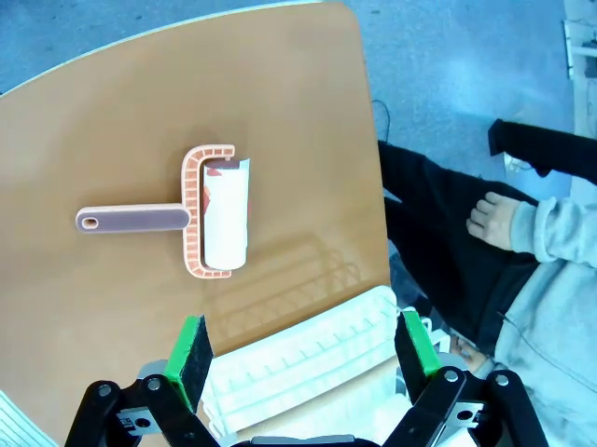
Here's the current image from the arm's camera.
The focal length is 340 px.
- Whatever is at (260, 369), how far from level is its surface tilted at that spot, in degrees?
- Roughly 57 deg
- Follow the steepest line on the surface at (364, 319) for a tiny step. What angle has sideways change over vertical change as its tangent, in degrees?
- Roughly 51 deg
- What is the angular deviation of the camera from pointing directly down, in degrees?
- Roughly 31 deg
